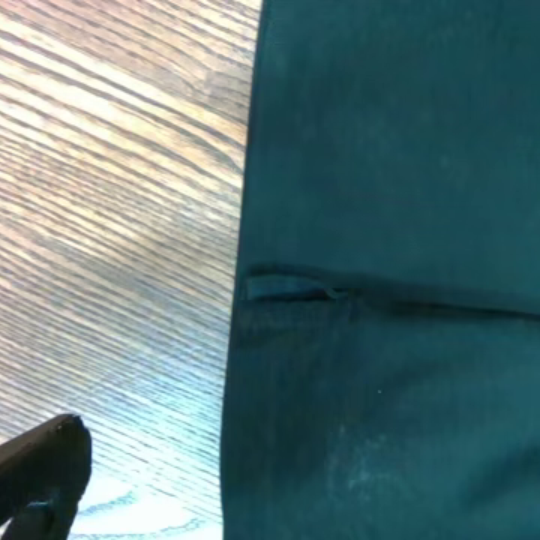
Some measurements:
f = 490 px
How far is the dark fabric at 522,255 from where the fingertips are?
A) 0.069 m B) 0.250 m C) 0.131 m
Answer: C
